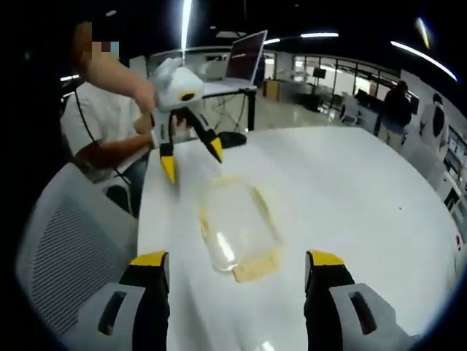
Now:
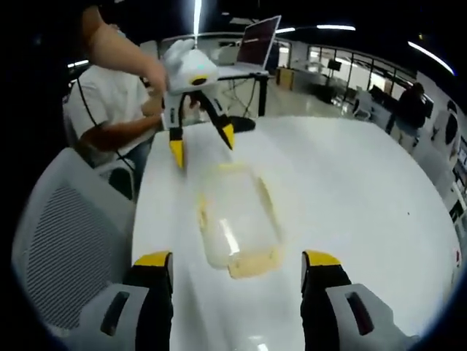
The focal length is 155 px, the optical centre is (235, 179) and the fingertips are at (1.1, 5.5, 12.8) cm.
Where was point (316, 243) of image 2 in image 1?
[315, 245]
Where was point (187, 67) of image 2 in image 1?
[177, 83]
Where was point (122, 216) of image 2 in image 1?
[124, 232]
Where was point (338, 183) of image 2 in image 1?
[330, 187]
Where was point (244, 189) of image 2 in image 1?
[239, 200]
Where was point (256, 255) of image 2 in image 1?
[258, 258]
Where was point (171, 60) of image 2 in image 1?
[161, 76]
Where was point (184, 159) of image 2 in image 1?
[177, 174]
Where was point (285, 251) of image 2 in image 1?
[285, 253]
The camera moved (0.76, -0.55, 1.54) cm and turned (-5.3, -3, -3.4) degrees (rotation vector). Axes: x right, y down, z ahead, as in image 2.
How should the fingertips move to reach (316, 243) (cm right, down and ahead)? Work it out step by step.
Match in image 1: (315, 245)
Lens distortion: too large to triangulate
Estimated depth ≈ 19.1 cm
Right of the camera ≈ 11.8 cm
Down from the camera ≈ 9.2 cm
From the fingertips = (right, down, depth) − fingertips = (11.8, 9.2, 19.1) − (1.1, 5.5, 12.8) = (10.7, 3.7, 6.3) cm
Would closing now pinch that exact spot? no
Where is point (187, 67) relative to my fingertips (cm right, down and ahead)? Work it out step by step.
Match in image 1: (177, 83)
Lens distortion: too large to triangulate
Estimated depth ≈ 16.4 cm
Right of the camera ≈ -6.5 cm
Down from the camera ≈ -15.4 cm
From the fingertips = (right, down, depth) − fingertips = (-6.5, -15.4, 16.4) − (1.1, 5.5, 12.8) = (-7.6, -20.9, 3.6) cm
Would closing now pinch that exact spot? no
